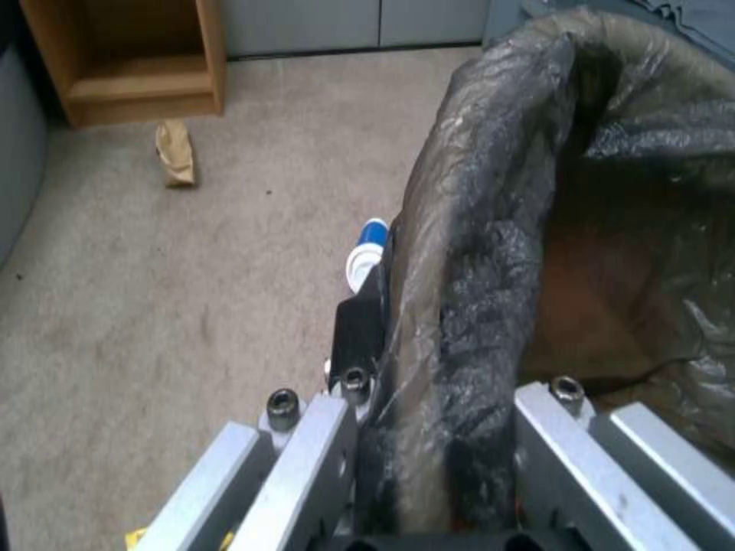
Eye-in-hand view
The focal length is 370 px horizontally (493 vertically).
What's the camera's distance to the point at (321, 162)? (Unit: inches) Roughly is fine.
37
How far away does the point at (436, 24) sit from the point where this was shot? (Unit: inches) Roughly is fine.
52
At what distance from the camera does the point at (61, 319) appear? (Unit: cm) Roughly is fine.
65
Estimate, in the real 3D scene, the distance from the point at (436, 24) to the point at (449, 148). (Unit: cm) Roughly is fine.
138
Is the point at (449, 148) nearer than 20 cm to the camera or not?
Yes.
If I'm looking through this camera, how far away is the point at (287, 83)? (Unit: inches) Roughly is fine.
46
